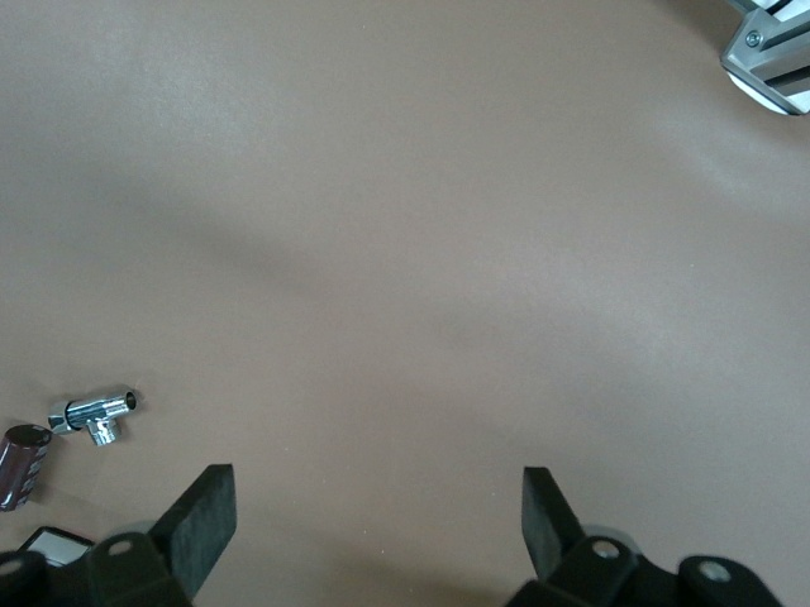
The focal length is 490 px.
* **TCP lateral offset to the brown cylinder near <23, 462> (centimetres):** left by 28.7
* **the small metal fitting near <95, 417> forward distance from tips along the gripper's pointing direction (centimetres):** 20.8
* **lateral correction for the small metal fitting near <95, 417>:** left
* **fingertip plane to the brown cylinder near <23, 462> (centimetres):** 20.4
